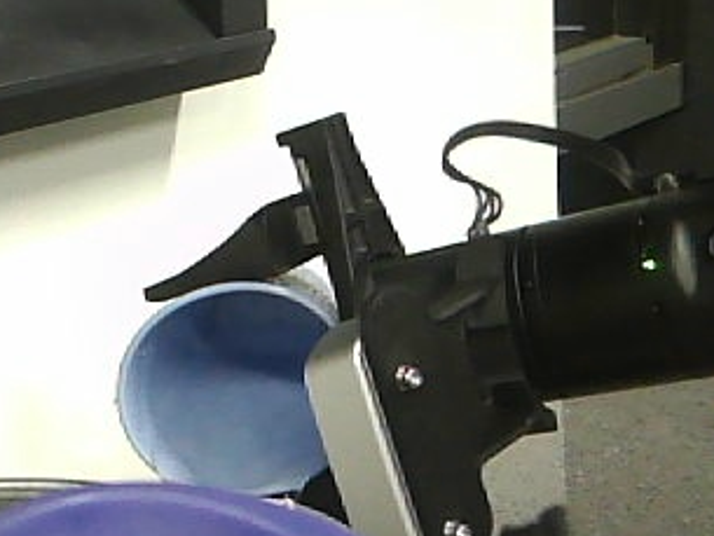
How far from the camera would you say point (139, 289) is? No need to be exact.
~64 cm
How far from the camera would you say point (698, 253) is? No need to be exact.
~34 cm
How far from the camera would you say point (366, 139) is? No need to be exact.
~76 cm
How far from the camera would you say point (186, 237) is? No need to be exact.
~66 cm
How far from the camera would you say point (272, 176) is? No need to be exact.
~70 cm
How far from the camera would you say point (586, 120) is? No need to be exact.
~157 cm
